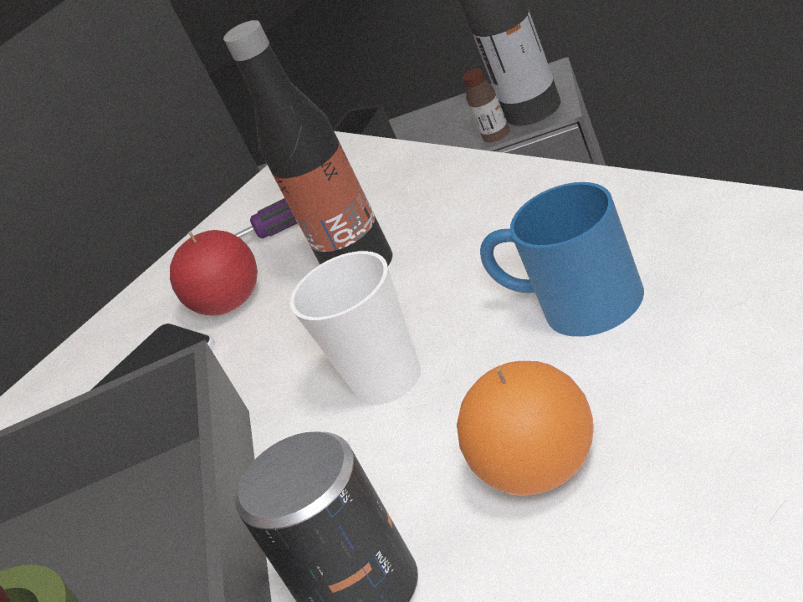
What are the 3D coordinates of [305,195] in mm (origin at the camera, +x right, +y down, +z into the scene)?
(-76, -84, 1012)

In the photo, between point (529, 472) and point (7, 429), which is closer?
point (529, 472)

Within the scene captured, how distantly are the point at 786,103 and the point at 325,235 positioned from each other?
1.675 m

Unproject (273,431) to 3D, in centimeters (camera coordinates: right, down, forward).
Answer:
(-9.5, 9.8, 95.1)

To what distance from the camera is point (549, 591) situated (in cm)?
73.3

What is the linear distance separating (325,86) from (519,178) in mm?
2325

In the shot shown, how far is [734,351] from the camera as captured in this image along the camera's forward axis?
829 millimetres

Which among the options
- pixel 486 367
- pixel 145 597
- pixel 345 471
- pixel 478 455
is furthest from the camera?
pixel 486 367

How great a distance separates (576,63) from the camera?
9.578 feet

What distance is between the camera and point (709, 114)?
2.537 m

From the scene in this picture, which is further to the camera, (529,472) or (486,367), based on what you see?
(486,367)

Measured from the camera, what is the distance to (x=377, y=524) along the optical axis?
0.735 m

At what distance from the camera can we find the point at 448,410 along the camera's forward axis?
0.893 metres

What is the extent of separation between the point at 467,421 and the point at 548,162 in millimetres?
391

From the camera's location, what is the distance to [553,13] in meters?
3.173

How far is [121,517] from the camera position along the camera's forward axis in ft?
3.069

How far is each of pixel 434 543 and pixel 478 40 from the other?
118.2cm

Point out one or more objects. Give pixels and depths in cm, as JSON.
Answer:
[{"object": "can", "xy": [324, 523], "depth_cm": 70.4}, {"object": "mug", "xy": [575, 269], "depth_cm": 86.4}]
